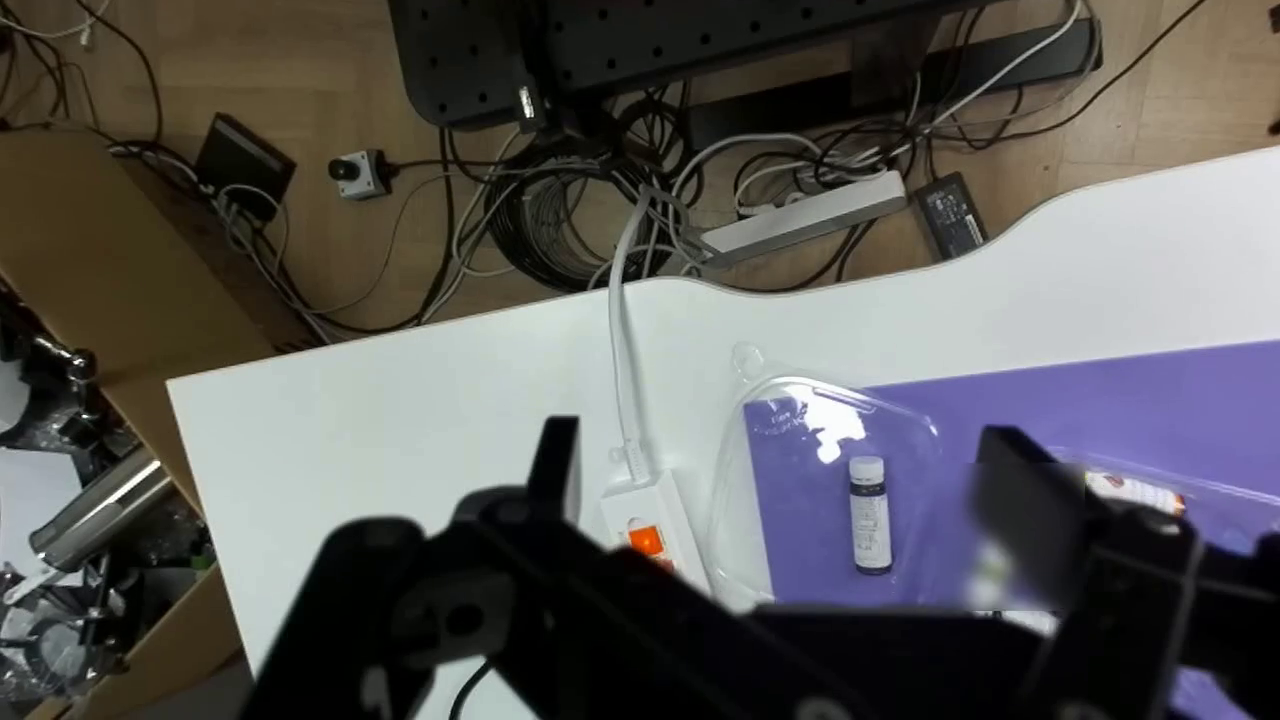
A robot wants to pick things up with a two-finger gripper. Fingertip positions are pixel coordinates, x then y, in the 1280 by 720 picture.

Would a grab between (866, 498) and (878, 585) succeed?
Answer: No

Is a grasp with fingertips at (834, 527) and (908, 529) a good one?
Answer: Yes

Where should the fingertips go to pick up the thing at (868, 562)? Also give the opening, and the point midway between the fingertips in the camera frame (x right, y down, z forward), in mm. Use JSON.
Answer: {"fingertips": [[837, 512], [904, 511]], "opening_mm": 44, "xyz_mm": [155, 102, 505]}

